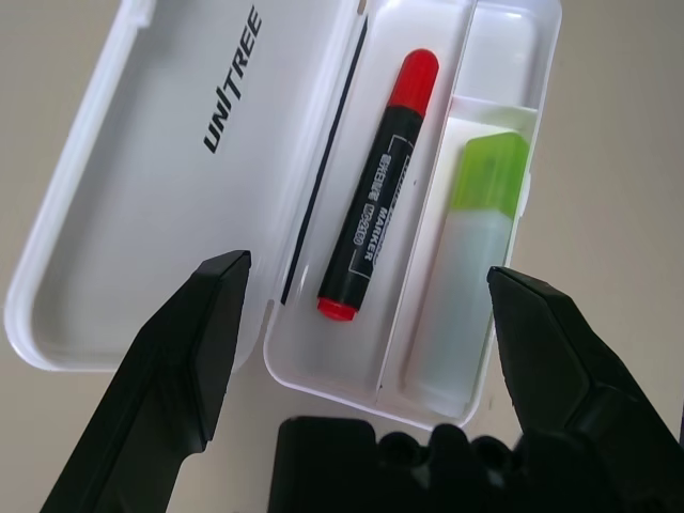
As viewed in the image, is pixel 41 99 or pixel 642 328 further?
pixel 41 99

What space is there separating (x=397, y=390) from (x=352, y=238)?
6.3 centimetres

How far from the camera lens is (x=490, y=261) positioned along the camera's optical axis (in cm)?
16.7

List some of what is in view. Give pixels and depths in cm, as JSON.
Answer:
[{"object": "black-and-red marker pen", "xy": [381, 203], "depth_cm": 17.2}, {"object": "lime-green cap", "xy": [491, 175], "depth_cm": 16.7}]

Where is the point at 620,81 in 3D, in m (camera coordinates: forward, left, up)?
(0.183, -0.122, 0.078)

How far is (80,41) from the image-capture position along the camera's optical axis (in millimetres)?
227

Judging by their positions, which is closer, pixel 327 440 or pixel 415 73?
pixel 327 440

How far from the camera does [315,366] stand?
6.75 inches

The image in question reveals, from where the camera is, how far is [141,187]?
0.395 feet

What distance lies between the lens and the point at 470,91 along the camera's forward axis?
0.190 metres

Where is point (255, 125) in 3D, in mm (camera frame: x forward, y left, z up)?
(157, 32, 50)

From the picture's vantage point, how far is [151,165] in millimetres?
122

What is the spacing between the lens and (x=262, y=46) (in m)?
0.153

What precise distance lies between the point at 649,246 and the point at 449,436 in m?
0.153

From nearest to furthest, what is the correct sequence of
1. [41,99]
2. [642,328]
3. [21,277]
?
[21,277], [642,328], [41,99]

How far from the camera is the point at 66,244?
10.4cm

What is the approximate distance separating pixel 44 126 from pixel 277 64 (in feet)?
0.464

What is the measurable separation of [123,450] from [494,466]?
5.6 centimetres
